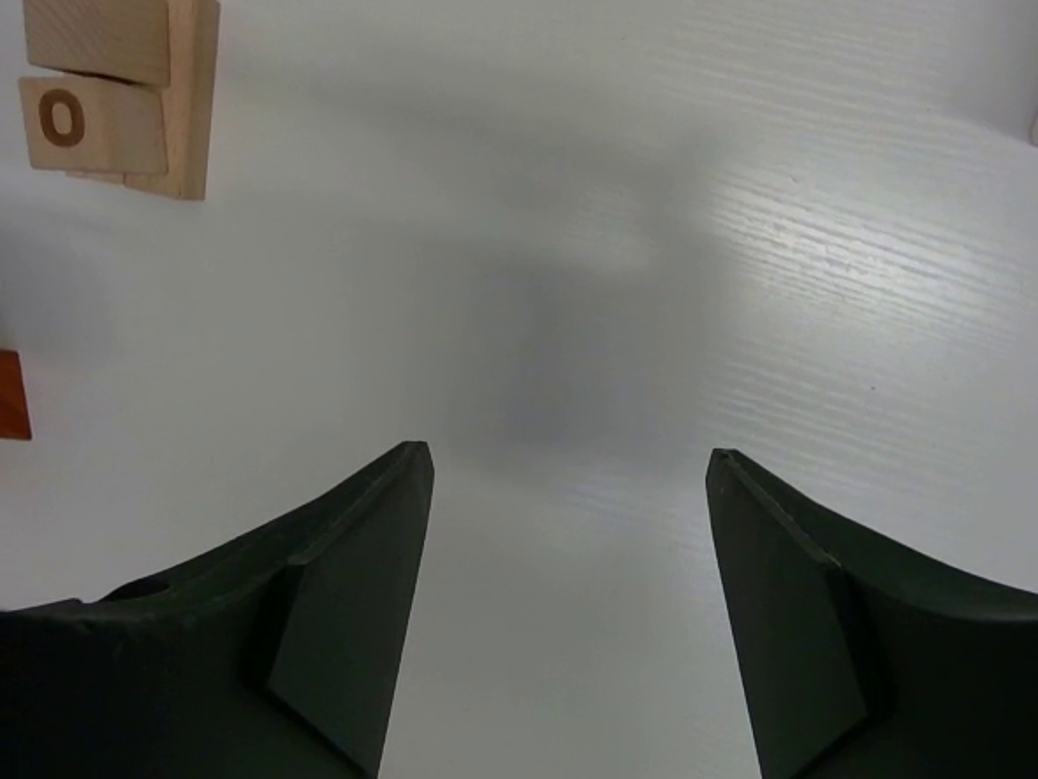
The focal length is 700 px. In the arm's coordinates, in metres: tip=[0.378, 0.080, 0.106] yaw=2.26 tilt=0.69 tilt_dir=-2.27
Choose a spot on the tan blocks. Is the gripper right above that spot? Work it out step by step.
Tan blocks: at (115, 85)
Going straight down, the gripper lands at: (612, 366)
Gap right in the image ≈ -0.165 m
Gap up in the image ≈ 0.101 m
Image right, in the arm's axes = (cos(yaw), sin(yaw)) = (cos(2.26), sin(2.26)) = (-0.636, 0.772)
Image up, in the arm's axes = (-sin(yaw), cos(yaw)) = (-0.772, -0.636)
Move = gap right * image right + gap up * image up = -0.165 * (-0.636, 0.772) + 0.101 * (-0.772, -0.636) = (0.027, -0.192) m
New position = tip + move = (0.378, 0.080) + (0.027, -0.192) = (0.405, -0.112) m
Distance to move = sqrt(0.027^2 + (-0.192)^2) = 0.194 m
Lined up (within 0.02 m)? 0.194 >= 0.02, so no
